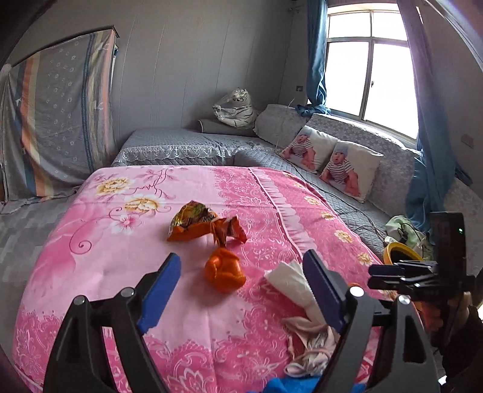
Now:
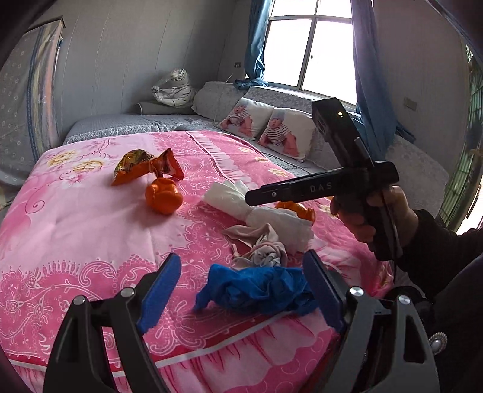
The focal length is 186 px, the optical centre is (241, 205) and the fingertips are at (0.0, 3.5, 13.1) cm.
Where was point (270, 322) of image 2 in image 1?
out of view
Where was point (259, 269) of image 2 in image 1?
[309, 383]
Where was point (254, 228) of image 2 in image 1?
[313, 325]
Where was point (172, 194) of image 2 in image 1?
[235, 279]
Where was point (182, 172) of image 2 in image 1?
[245, 235]
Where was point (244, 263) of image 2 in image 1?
[297, 368]
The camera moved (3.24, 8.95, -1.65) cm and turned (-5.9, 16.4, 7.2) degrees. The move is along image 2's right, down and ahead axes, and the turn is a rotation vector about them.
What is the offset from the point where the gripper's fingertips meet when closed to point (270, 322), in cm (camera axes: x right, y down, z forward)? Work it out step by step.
Match in image 1: out of view, so can't triangulate
Estimated depth ≈ 13.3 cm
Right of the camera ≈ 2.4 cm
Down from the camera ≈ 9.8 cm
Offset = (right, down, depth) - fingertips = (2.4, 9.8, 13.3) - (0.0, 3.5, 13.1) = (2.4, 6.3, 0.2) cm
Between the fingers? no
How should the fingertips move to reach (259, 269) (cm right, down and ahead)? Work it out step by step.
Match in image 1: (309, 383)
Lens distortion: too large to triangulate
Estimated depth ≈ 14.7 cm
Right of the camera ≈ 1.5 cm
Down from the camera ≈ 5.3 cm
Offset = (right, down, depth) - fingertips = (1.5, 5.3, 14.7) - (0.0, 3.5, 13.1) = (1.5, 1.8, 1.6) cm
Between the fingers? no
